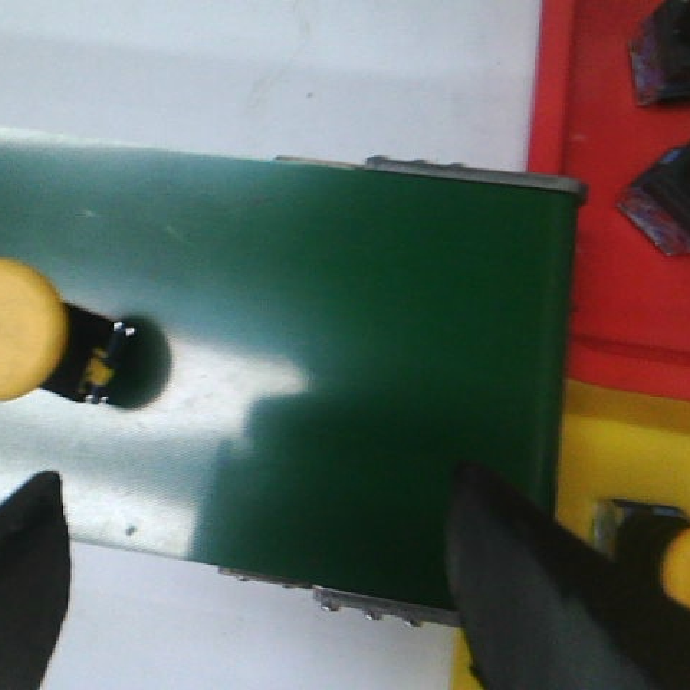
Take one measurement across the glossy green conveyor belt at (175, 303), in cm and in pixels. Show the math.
Physical size: about 14.1 cm
Edge pixels: (149, 550), (191, 156)
Apparent size = sqrt((191 - 149)^2 + (550 - 156)^2) = 396 px
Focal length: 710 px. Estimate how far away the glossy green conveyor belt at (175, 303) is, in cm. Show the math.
Depth = focal length * physical size / apparent size = 710 * 14.1 / 396 = 25.3 cm
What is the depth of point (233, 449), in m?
0.247
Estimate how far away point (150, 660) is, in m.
0.306
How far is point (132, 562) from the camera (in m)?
0.312
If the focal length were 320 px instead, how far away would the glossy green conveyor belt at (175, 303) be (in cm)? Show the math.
Depth = focal length * physical size / apparent size = 320 * 14.1 / 396 = 11.4 cm
